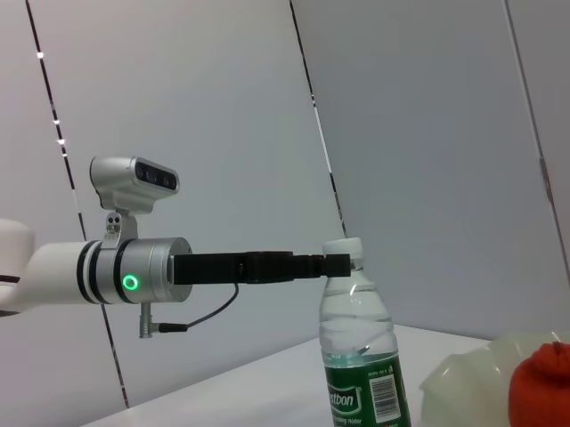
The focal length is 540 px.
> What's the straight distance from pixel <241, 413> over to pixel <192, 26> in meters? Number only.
0.581
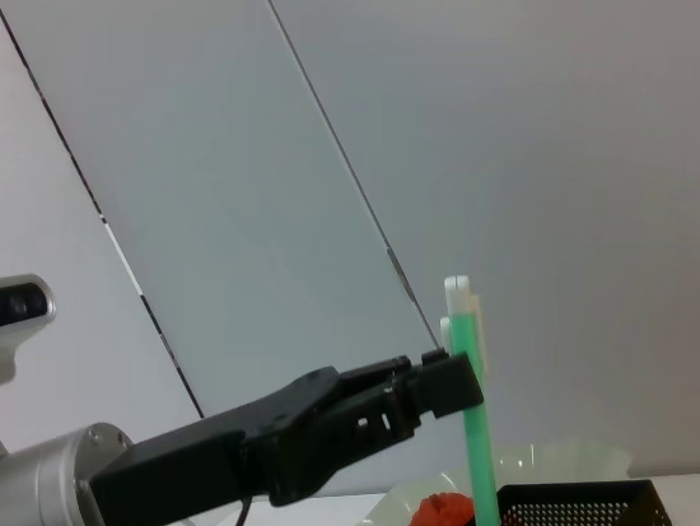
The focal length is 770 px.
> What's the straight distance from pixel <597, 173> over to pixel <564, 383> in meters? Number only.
0.163
